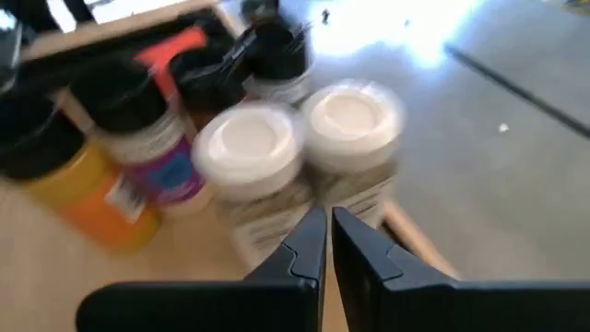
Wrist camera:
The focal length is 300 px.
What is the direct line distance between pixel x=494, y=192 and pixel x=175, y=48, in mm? 1241 millimetres
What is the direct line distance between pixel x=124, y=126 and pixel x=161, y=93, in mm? 26 millimetres
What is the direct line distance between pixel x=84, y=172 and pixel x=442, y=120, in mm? 1532 millimetres
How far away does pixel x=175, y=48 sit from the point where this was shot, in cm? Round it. 43 centimetres.
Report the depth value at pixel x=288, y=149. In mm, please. The depth is 120 millimetres.
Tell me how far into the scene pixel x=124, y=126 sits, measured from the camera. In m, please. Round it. Somewhere near 0.15 metres.
